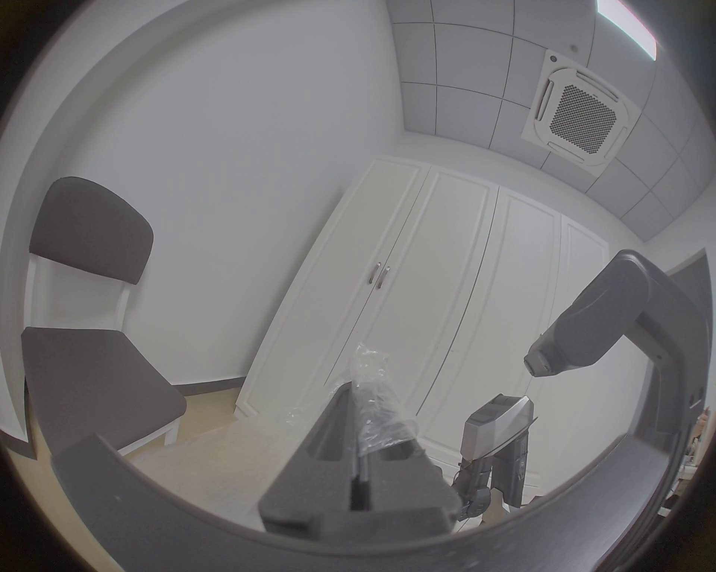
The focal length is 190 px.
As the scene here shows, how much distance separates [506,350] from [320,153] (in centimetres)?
137.9

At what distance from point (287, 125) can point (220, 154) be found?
37.1 centimetres

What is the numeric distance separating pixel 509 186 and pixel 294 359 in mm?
2097

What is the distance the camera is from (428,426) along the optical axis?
63.3 centimetres

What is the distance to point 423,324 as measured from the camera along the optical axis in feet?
2.473

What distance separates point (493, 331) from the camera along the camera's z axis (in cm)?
67.1

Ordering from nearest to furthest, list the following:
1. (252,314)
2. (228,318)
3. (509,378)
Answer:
(509,378) → (228,318) → (252,314)

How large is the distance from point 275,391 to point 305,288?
0.532m

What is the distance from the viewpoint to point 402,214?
911mm

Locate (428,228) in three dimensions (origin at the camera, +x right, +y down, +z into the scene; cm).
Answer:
(33.2, -27.5, 86.0)

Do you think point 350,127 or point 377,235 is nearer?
point 377,235

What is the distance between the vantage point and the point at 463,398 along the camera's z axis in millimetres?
631

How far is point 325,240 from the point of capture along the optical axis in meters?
0.979

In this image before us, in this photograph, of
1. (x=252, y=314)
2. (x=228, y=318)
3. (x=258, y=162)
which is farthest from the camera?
(x=252, y=314)

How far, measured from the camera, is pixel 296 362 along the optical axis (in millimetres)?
839

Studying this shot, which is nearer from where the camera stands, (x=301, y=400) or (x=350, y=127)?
(x=301, y=400)

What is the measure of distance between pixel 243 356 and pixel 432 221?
54.18 inches

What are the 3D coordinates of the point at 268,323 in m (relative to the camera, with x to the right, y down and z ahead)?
(-0.599, 0.254, 1.211)

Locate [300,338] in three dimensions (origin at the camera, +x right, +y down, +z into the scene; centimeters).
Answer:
(-27.2, 24.6, 86.7)

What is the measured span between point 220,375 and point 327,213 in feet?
4.214

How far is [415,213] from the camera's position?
896 mm

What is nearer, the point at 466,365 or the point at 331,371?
the point at 466,365

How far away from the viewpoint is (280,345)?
0.882 meters
